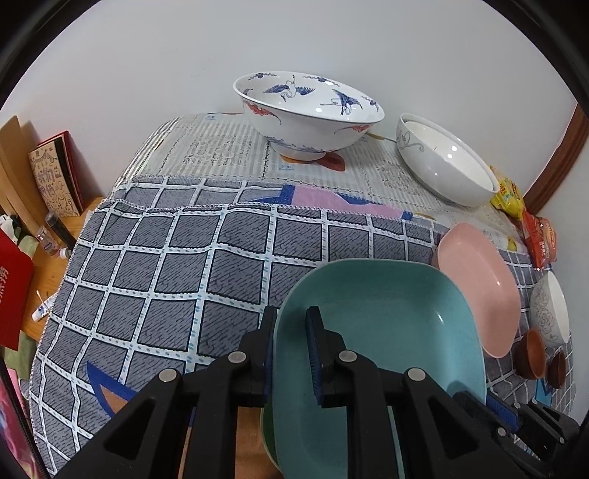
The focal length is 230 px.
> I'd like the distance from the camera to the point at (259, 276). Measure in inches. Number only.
6.2
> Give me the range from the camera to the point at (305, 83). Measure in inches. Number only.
10.4
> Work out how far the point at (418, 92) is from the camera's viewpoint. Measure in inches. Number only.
10.6
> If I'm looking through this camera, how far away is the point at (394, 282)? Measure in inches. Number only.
5.8
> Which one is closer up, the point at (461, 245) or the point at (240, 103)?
point at (461, 245)
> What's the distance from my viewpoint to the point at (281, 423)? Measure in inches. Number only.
3.5
